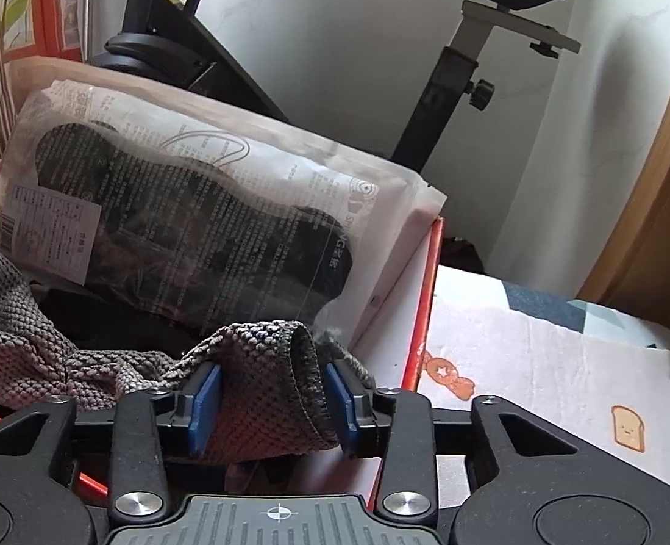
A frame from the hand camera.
**Of the red cardboard box at (424, 318) and the black exercise bike at (222, 66), which is a longer way from the camera?**
The black exercise bike

**What's the distance from my viewpoint to the spot at (24, 267)? Measure in cm.**
22.9 cm

**So how far away from us is the spot at (632, 176) in this picture? Measure in cm.**
47.7 cm

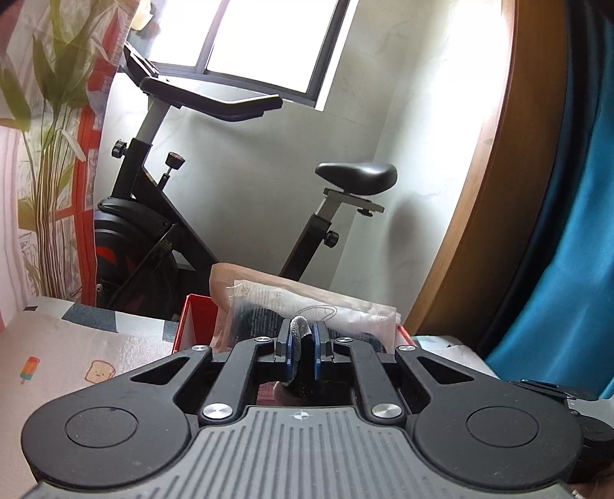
**Of the spot at (209, 425) and the spot at (265, 198), which is a longer way from the camera?**
The spot at (265, 198)

**What's the distance from my viewpoint to the spot at (244, 189)? Measure in cm.**
104.1 cm

**So how far away from us is the spot at (318, 190) in this picture? Measure in cm.**
110.6 cm

